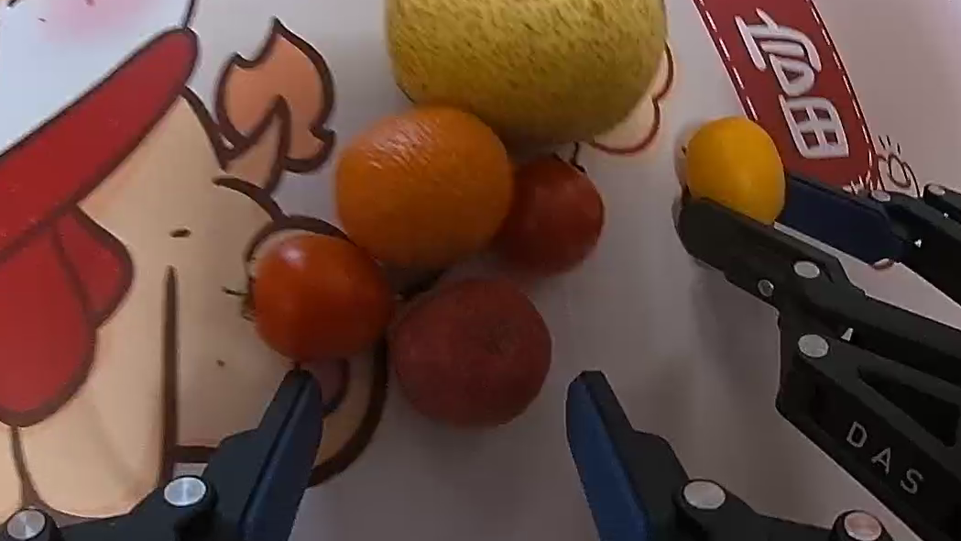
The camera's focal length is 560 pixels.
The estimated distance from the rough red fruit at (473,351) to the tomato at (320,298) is 0.03 m.
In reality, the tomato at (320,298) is 0.03 m wide.
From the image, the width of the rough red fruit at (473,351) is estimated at 0.03 m.
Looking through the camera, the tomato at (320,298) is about 0.11 m away.
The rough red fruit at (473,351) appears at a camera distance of 0.11 m.
